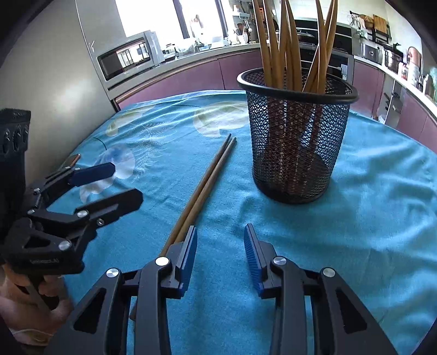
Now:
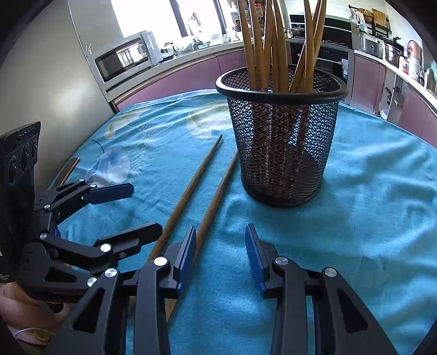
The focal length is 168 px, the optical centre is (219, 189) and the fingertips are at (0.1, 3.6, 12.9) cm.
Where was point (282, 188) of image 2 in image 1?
[295, 184]
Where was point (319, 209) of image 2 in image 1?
[328, 205]
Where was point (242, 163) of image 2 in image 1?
[255, 159]
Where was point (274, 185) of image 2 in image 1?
[287, 181]
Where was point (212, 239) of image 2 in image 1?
[226, 235]
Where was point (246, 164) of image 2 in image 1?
[260, 160]
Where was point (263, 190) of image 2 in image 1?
[276, 186]
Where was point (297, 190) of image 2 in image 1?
[308, 187]
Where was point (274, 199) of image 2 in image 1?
[286, 195]
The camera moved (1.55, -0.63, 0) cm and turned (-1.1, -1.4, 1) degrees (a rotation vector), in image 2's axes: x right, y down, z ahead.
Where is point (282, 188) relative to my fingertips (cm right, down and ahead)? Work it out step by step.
Match in image 1: (295, 184)
Lens distortion: too large to triangulate
Depth ≈ 12.3 cm
Right of the camera ≈ 4.9 cm
Down from the camera ≈ -0.1 cm
From the fingertips = (right, down, depth) - fingertips = (4.9, -0.1, 12.3) - (0.1, 3.6, 12.9) = (4.8, -3.7, -0.6) cm
Between the fingers? no
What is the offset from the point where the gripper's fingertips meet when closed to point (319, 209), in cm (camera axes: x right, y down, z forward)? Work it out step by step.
Match in image 1: (328, 205)
Lens distortion: too large to triangulate
Depth ≈ 12.6 cm
Right of the camera ≈ 8.7 cm
Down from the camera ≈ 1.7 cm
From the fingertips = (right, down, depth) - fingertips = (8.7, 1.7, 12.6) - (0.1, 3.6, 12.9) = (8.6, -1.9, -0.3) cm
Between the fingers? no
